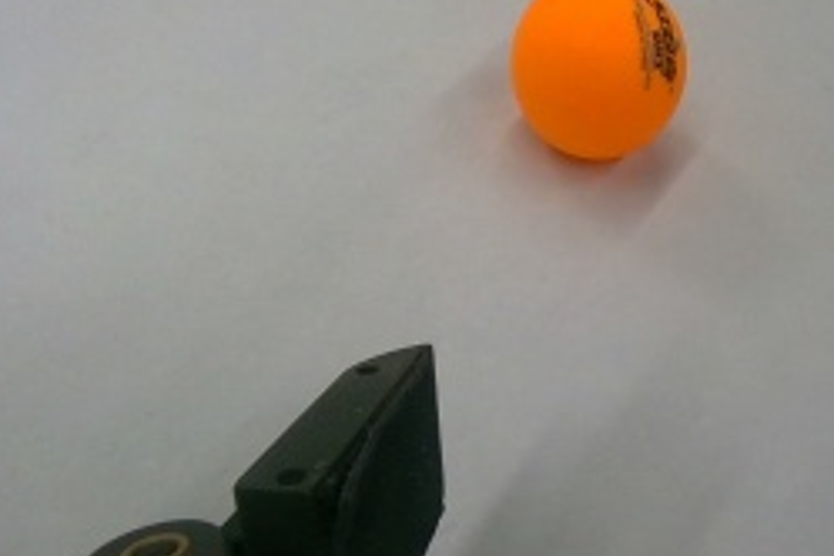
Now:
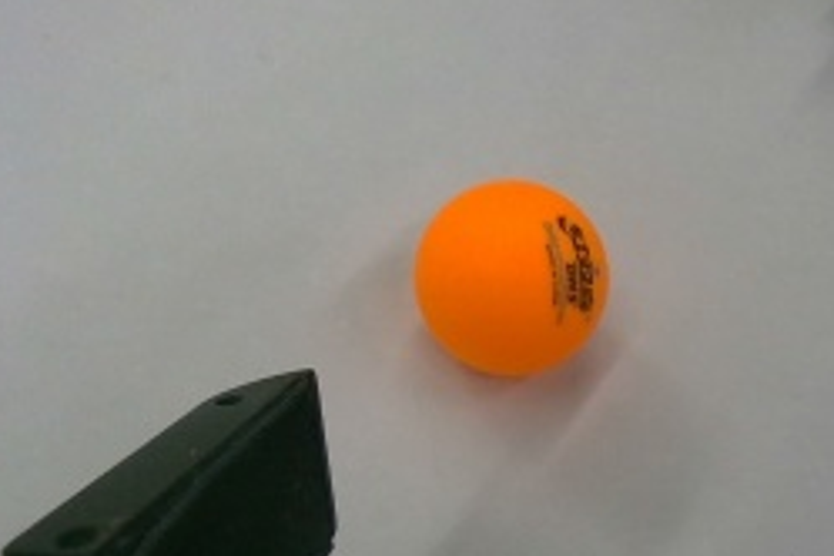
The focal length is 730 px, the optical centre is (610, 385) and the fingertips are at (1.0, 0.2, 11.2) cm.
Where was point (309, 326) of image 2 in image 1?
[416, 133]
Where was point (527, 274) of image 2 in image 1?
[616, 43]
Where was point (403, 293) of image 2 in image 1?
[500, 96]
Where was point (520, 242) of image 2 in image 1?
[610, 12]
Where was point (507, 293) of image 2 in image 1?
[598, 64]
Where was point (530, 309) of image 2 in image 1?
[620, 78]
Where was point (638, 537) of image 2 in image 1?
[716, 297]
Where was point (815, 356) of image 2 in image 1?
out of view
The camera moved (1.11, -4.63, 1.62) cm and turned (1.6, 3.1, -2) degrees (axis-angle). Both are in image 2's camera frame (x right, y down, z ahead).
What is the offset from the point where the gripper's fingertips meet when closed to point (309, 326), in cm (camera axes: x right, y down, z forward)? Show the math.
In image 1: (416, 133)
Lens distortion: small
With the camera's turn undone = (416, 133) rotated by (-1.6, -3.1, 2) degrees = (384, 145)
Disparity in y = 145 − 326 = -181 px
Pixels from centre = 145 − 385 = -240 px
Depth = (focal length × move down − pixels from centre × move ahead) / disparity = (730 × (-4.63) − (-240) × 1.62) / (-181) = (-3379.9 − (-388.8)) / (-181) = -2991.1 / (-181) = 16.5 cm
Right of the camera = (x − centre x) × depth / focal length = (309 − 610) × 16.5 / 730 = -6.8 cm
Down from the camera = (y − centre y) × depth / focal length = (326 − 385) × 16.5 / 730 = -1.3 cm
Offset = (right, down, depth) − fingertips = (-6.8, -1.3, 16.5) − (1.0, 0.2, 11.2) = (-7.8, -1.5, 5.3) cm
Between the fingers? no
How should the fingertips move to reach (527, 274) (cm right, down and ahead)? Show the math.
In image 1: (616, 43)
Lens distortion: small
With the camera's turn undone = (616, 43) rotated by (-1.6, -3.1, 2) degrees = (588, 67)
Disparity in y = 67 − 274 = -207 px
Pixels from centre = 67 − 385 = -318 px
Depth = (focal length × move down − pixels from centre × move ahead) / disparity = (730 × (-4.63) − (-318) × 1.62) / (-207) = (-3379.9 − (-515.16)) / (-207) = -2864.74 / (-207) = 13.8 cm
Right of the camera = (x − centre x) × depth / focal length = (527 − 610) × 13.8 / 730 = -1.6 cm
Down from the camera = (y − centre y) × depth / focal length = (274 − 385) × 13.8 / 730 = -2.1 cm
Offset = (right, down, depth) − fingertips = (-1.6, -2.1, 13.8) − (1.0, 0.2, 11.2) = (-2.6, -2.3, 2.6) cm
Between the fingers? no
